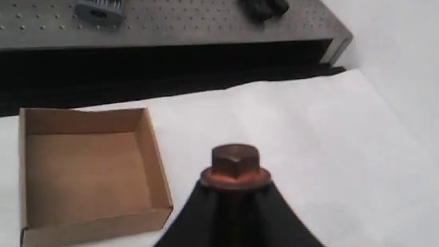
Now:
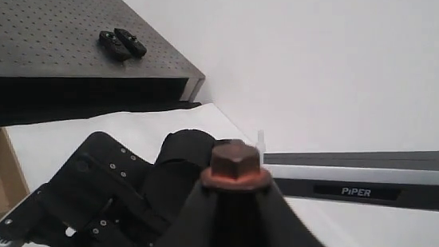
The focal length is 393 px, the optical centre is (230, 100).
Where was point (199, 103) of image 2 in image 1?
[343, 68]
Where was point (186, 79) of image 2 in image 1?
[330, 40]
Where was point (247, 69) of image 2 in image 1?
[410, 34]
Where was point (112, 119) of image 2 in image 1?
[250, 90]
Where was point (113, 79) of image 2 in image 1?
[252, 44]
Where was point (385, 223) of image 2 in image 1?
out of view
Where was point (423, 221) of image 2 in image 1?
out of view
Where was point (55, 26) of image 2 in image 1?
out of view
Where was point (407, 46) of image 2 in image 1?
out of view
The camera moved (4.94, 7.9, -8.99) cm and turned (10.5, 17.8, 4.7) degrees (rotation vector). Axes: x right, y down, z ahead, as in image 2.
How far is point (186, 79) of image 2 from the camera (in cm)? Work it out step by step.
Match in image 1: (330, 40)
Lens distortion: small
Corrected for the turn = (330, 40) rotated by (-10.5, -17.8, -4.7) degrees = (203, 111)
Shift in y = 111 - 79 = 32 px
Pixels from centre = 111 - 100 = 11 px
Depth = (focal length * move down - pixels from centre * move ahead) / shift = (393 * 7.9 - 11 * (-8.99)) / 32 = (3104.7 - (-98.89)) / 32 = 3203.59 / 32 = 100.1 cm
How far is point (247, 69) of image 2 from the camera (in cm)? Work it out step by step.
Match in image 1: (410, 34)
Lens distortion: small
Corrected for the turn = (410, 34) rotated by (-10.5, -17.8, -4.7) degrees = (273, 101)
Shift in y = 101 - 69 = 32 px
Pixels from centre = 101 - 100 = 1 px
Depth = (focal length * move down - pixels from centre * move ahead) / shift = (393 * 7.9 - 1 * (-8.99)) / 32 = (3104.7 - (-8.99)) / 32 = 3113.69 / 32 = 97.3 cm
